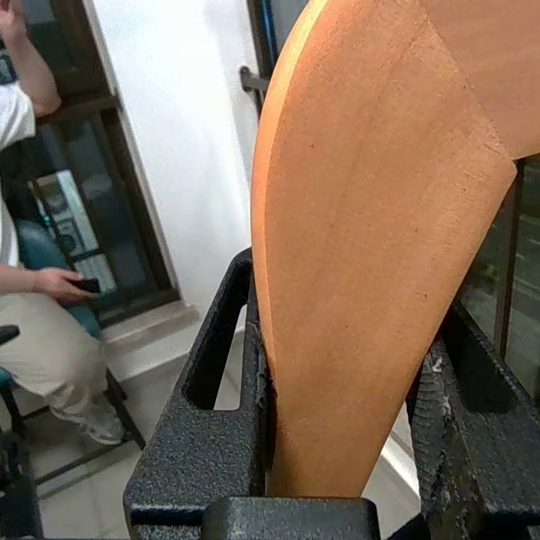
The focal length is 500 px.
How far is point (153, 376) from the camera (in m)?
1.982
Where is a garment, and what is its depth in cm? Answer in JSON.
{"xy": [52, 359], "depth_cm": 120.6}
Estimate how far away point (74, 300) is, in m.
1.375
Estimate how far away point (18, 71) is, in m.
1.239
